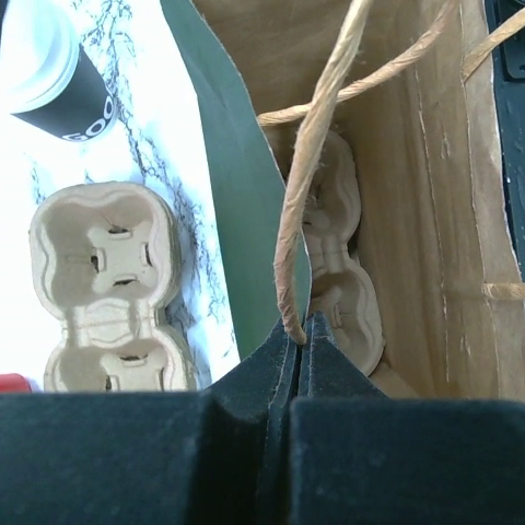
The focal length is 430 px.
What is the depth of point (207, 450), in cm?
3.8
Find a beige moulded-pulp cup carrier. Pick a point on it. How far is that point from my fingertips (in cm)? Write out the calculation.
Where the fingertips would meet: pixel (305, 321), depth: about 14.9 cm
Beige moulded-pulp cup carrier: pixel (105, 246), depth: about 36.1 cm
Forward = object depth - fingertip depth = 36.1 - 14.9 = 21.2 cm
Right of the fingertips: about -17.8 cm
Down from the fingertips: about -3.7 cm
Distance = sqrt(forward^2 + right^2 + down^2) = sqrt(21.2^2 + (-17.8)^2 + (-3.7)^2) = 27.9 cm
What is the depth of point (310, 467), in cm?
3.1
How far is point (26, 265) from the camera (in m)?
0.379
